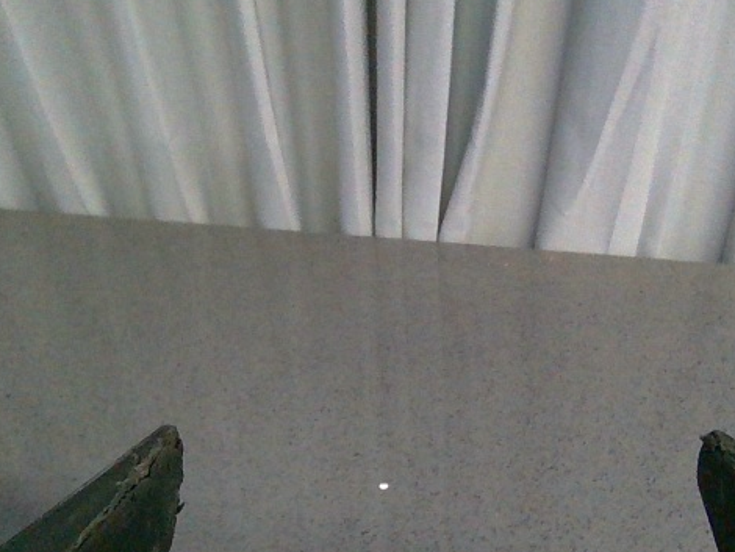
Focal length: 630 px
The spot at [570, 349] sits 19.7 in from the camera.
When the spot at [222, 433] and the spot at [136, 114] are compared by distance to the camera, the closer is the spot at [222, 433].
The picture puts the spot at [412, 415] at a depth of 17.4 in.
